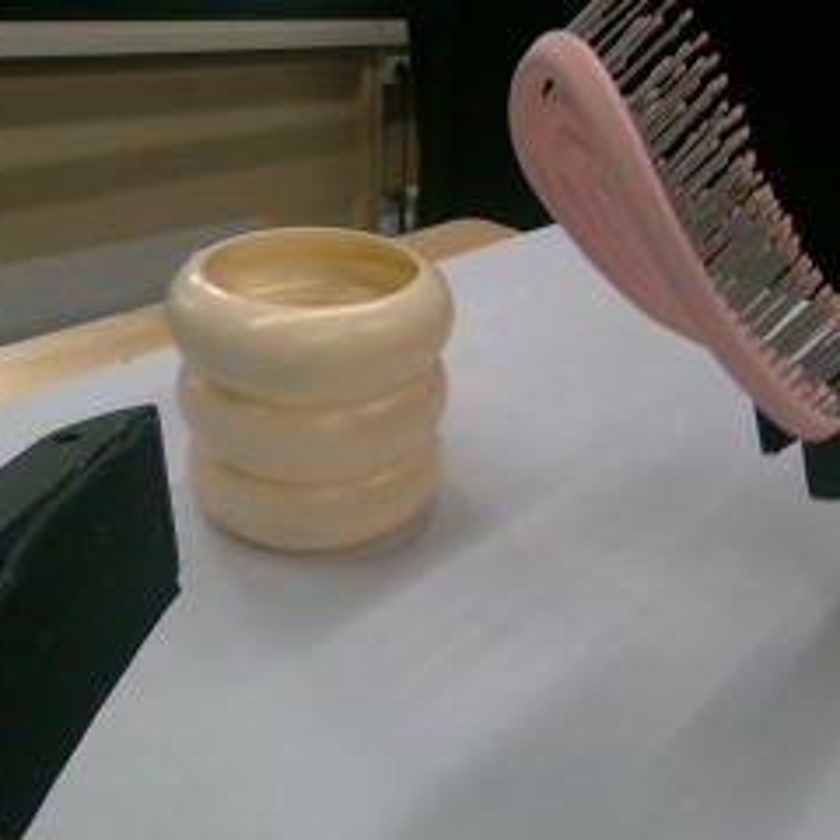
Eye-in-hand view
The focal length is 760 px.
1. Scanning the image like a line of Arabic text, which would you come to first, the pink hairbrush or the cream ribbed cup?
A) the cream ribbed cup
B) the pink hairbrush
B
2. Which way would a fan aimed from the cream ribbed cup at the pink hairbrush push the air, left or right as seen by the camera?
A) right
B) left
A
